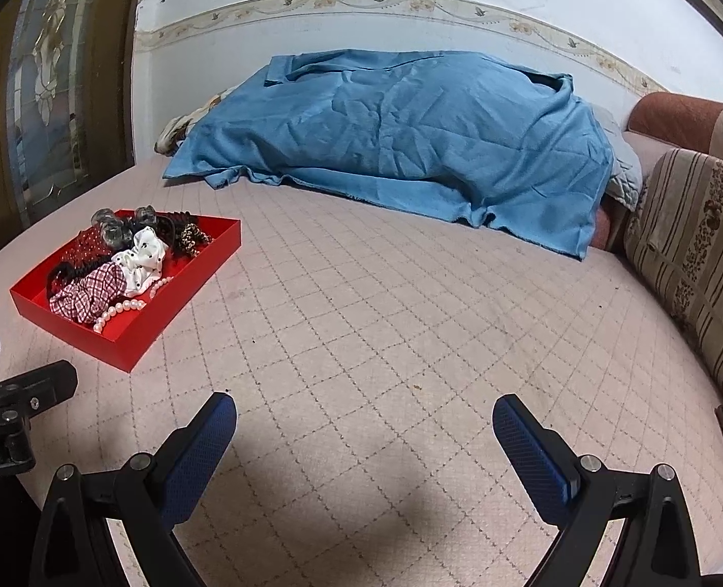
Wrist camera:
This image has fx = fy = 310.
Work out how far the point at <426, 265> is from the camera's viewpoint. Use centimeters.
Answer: ~39 cm
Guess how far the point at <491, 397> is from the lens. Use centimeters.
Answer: ~23 cm
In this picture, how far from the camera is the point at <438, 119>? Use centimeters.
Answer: ~52 cm
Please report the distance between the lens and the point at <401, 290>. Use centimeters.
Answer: ~34 cm
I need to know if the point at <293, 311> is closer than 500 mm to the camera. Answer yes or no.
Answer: yes
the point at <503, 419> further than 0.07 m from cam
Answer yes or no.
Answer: yes
